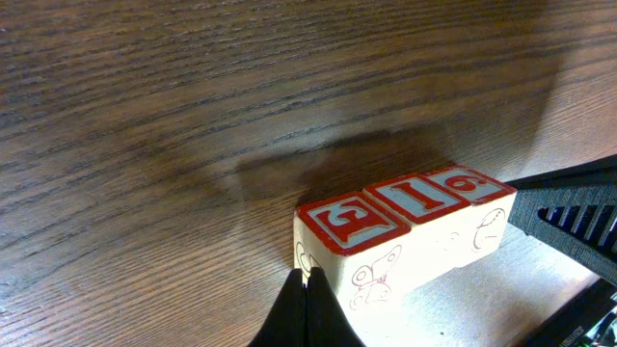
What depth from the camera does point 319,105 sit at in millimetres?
101

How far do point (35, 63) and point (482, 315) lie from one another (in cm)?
30.3

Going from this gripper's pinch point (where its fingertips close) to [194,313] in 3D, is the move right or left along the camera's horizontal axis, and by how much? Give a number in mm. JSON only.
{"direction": "left", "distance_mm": 40}

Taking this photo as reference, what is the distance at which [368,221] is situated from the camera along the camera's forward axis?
0.351 ft

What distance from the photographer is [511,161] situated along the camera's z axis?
17.4 cm

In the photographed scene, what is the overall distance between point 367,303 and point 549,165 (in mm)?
171

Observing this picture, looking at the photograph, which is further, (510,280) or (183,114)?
(510,280)

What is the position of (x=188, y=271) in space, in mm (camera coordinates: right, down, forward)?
(-39, 32, 102)

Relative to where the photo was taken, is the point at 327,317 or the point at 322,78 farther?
the point at 322,78

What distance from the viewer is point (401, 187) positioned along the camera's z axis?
12.5 centimetres

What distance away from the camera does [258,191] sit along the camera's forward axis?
0.10m

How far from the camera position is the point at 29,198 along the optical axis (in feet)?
0.24

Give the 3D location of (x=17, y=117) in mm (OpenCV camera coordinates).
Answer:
(-63, -12, 67)

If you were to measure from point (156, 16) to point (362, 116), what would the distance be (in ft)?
0.23

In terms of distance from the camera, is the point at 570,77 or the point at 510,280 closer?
the point at 570,77

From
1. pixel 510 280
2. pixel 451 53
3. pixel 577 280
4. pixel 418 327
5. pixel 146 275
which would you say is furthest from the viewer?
pixel 577 280

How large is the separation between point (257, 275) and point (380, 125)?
0.07 m

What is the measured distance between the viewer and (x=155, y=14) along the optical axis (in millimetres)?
71

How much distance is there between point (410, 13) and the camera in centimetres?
10.4

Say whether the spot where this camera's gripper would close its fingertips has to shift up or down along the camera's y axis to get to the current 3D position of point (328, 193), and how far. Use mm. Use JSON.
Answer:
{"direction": "up", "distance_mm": 27}

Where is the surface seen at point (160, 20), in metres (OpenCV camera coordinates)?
(-0.034, -0.036, 0.072)

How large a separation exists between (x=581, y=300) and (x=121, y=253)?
1.673ft

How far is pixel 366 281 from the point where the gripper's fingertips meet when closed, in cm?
2.0

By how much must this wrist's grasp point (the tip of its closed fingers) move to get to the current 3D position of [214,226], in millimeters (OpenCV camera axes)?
(-29, -17, 5)

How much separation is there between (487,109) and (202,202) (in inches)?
5.17

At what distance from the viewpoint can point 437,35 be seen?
11.3 centimetres

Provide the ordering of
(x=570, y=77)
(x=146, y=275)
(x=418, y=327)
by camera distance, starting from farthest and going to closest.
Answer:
(x=418, y=327) > (x=570, y=77) > (x=146, y=275)
